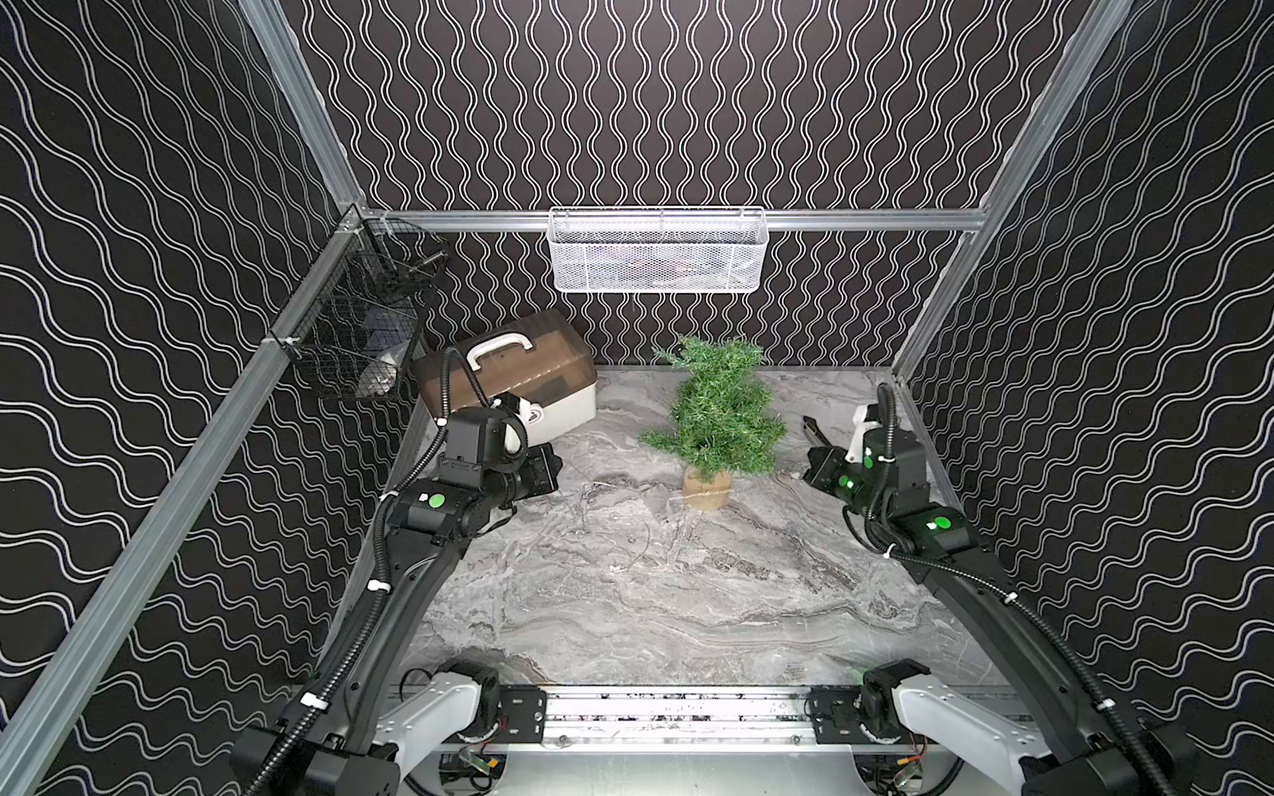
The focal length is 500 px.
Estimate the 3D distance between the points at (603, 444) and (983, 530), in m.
0.784
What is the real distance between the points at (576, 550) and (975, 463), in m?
0.807
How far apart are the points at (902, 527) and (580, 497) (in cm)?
61.5
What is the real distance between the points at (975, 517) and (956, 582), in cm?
61.3
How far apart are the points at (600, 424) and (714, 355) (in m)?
0.468
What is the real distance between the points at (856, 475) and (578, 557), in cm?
51.7
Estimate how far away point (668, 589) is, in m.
0.888
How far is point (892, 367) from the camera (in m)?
1.266
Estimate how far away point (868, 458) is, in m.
0.589
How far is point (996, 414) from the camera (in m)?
0.928
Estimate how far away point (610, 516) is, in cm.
96.9
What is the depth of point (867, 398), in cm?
117.6
